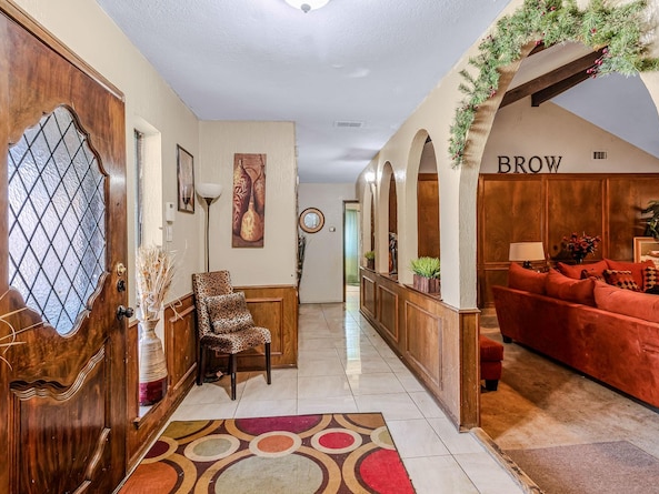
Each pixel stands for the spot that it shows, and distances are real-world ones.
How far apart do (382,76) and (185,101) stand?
1.74 m

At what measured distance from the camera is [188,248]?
3337 millimetres

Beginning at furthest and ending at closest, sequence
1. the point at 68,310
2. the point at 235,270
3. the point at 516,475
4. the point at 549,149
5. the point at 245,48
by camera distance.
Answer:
the point at 549,149
the point at 235,270
the point at 245,48
the point at 516,475
the point at 68,310

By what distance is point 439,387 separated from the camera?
114 inches

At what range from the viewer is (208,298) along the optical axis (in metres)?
3.28

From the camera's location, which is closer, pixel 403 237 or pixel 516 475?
pixel 516 475

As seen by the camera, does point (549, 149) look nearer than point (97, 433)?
No

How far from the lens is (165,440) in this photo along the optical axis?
2444 millimetres

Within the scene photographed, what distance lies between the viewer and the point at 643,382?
2.81 metres

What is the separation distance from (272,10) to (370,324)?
181 inches

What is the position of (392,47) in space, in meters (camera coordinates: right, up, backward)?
(0.40, 1.28, -2.38)

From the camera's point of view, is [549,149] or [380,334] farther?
[549,149]

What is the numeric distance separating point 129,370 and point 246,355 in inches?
65.0

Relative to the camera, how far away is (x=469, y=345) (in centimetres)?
255

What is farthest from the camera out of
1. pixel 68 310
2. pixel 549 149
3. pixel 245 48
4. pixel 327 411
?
pixel 549 149

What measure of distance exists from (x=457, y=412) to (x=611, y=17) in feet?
7.59

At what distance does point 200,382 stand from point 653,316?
3.69 meters

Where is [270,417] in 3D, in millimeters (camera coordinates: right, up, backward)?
(-437, -1265, -2737)

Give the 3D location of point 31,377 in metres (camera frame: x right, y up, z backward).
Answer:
(-1.11, -0.49, -1.37)

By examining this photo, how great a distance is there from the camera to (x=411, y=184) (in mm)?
3868

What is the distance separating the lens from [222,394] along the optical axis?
3176mm

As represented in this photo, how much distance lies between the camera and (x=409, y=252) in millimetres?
3995

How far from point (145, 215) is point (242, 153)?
1365 millimetres
